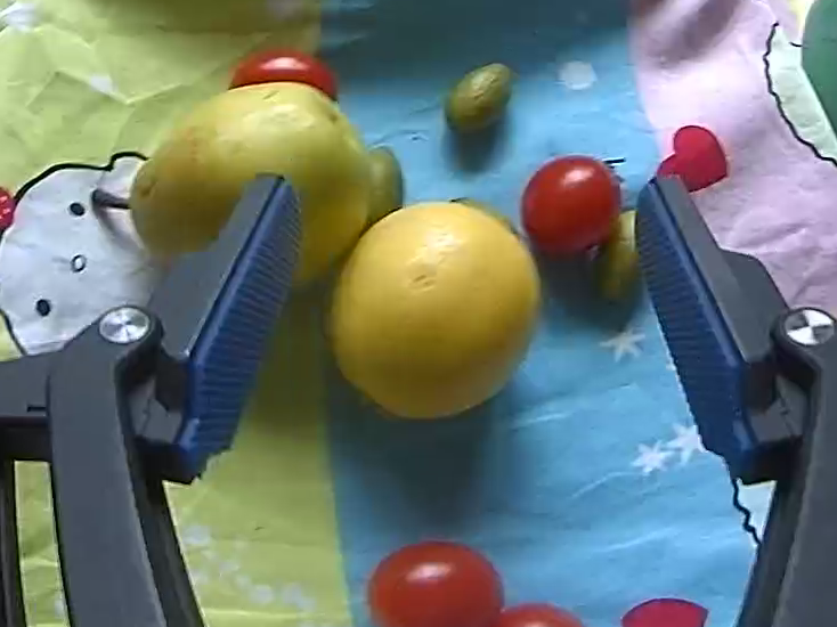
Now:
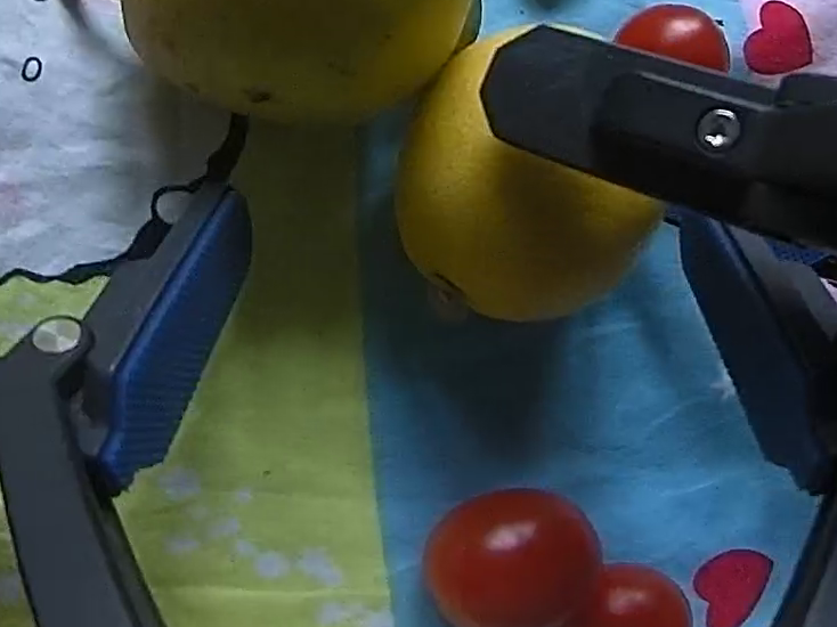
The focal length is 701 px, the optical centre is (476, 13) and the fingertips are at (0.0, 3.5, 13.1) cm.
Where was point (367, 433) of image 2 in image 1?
[332, 502]
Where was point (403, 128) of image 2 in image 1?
[332, 287]
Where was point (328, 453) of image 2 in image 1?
[303, 515]
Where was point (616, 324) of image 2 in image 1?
[537, 417]
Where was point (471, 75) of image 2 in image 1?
[372, 245]
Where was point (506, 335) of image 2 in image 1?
[435, 431]
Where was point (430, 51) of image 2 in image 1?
[337, 237]
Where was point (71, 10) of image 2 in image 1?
[101, 220]
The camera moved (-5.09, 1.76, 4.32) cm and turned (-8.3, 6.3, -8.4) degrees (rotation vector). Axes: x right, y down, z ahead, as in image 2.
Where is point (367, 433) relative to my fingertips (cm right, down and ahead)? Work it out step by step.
In image 1: (332, 502)
Lens distortion: too large to triangulate
Depth ~ 11.6 cm
Right of the camera ~ -2.1 cm
Down from the camera ~ 8.1 cm
Offset = (right, down, depth) - fingertips = (-2.1, 8.1, 11.6) - (0.0, 3.5, 13.1) = (-2.1, 4.6, -1.5) cm
If I closed now, would that point be between the fingertips? no
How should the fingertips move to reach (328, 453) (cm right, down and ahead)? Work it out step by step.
In image 1: (303, 515)
Lens distortion: too large to triangulate
Depth ~ 11.1 cm
Right of the camera ~ -2.8 cm
Down from the camera ~ 8.3 cm
Offset = (right, down, depth) - fingertips = (-2.8, 8.3, 11.1) - (0.0, 3.5, 13.1) = (-2.8, 4.8, -2.0) cm
If I closed now, would that point be between the fingertips? no
